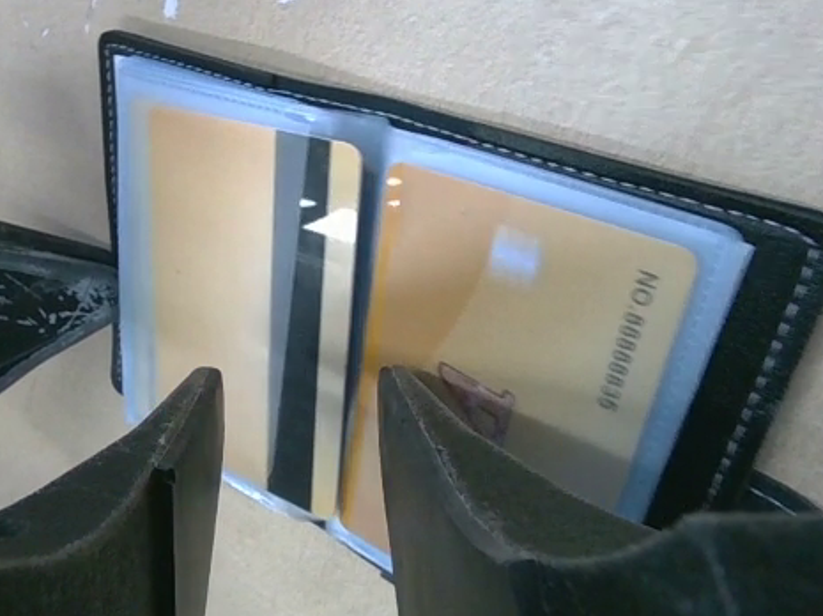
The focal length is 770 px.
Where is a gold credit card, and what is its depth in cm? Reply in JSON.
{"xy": [530, 298], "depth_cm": 13.0}
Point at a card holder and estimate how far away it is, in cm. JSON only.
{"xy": [792, 238], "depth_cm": 10.5}
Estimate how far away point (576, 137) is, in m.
0.124
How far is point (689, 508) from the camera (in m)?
0.123
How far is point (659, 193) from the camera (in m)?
0.115
